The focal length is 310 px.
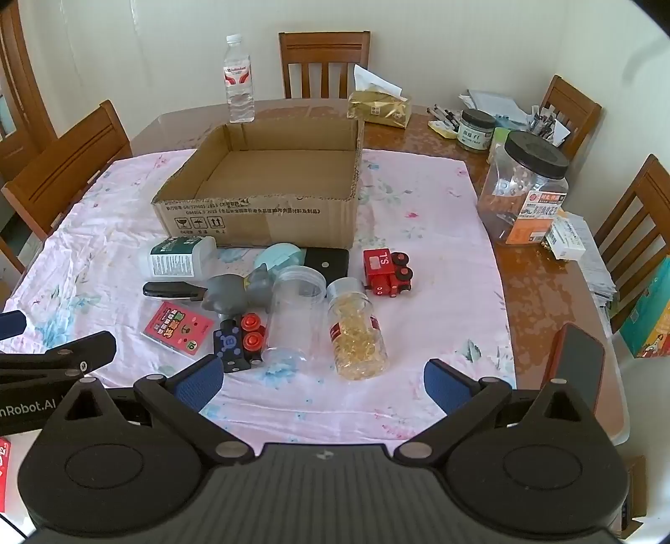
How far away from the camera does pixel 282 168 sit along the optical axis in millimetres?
474

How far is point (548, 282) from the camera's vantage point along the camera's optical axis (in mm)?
344

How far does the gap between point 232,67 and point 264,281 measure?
0.522 metres

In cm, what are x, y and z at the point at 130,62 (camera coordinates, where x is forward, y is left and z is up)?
(106.1, 100.3, 116.2)

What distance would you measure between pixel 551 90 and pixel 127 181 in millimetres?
1658

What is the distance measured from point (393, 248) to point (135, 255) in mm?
357

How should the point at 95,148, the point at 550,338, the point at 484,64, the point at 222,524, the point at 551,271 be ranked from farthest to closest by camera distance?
1. the point at 484,64
2. the point at 95,148
3. the point at 551,271
4. the point at 550,338
5. the point at 222,524

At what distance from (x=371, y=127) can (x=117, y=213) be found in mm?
529

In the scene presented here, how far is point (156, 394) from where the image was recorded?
0.247 feet

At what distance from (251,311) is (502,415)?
27.7cm

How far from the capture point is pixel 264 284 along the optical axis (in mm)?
300

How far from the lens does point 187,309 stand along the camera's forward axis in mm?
320

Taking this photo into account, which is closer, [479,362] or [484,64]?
[479,362]

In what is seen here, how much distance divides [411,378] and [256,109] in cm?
72.3

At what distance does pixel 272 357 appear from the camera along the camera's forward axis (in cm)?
29.5

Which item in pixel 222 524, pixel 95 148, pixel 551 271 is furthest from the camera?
pixel 95 148

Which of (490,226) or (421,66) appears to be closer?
(490,226)

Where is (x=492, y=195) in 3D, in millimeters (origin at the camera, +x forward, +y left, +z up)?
(374, -232, 127)

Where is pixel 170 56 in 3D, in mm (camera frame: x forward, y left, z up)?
(1072, 754, 1127)

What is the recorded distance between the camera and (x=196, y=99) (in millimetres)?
1280

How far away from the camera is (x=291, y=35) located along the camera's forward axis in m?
0.989

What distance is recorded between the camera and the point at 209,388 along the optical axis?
0.117 meters

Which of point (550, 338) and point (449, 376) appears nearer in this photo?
point (449, 376)
